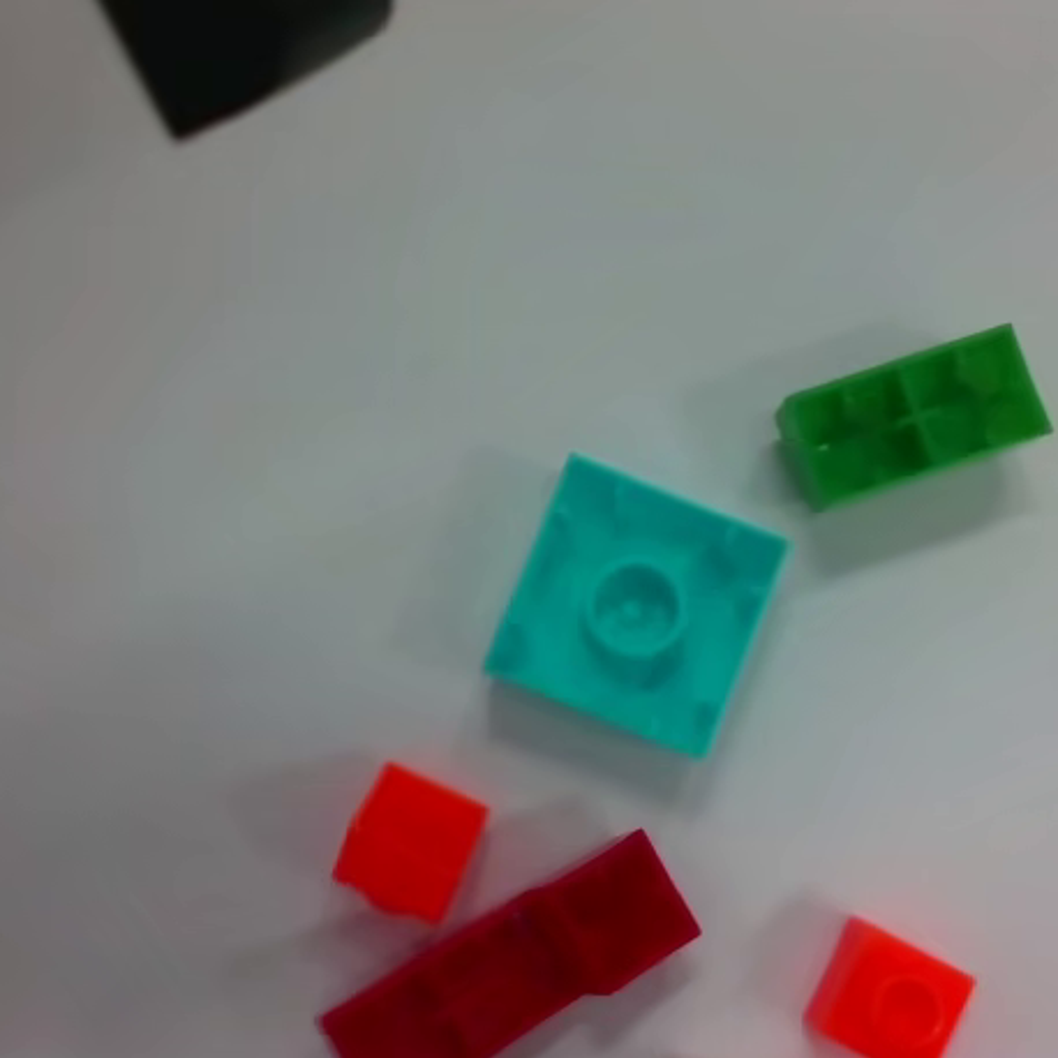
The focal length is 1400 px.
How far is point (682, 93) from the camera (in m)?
0.20
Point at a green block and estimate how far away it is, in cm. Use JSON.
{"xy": [934, 410], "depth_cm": 19.0}
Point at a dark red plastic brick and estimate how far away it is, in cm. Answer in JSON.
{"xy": [599, 925], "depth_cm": 18.1}
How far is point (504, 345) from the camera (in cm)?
20.1
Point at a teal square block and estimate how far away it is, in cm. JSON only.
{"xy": [636, 613], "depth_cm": 19.0}
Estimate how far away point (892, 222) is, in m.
0.20
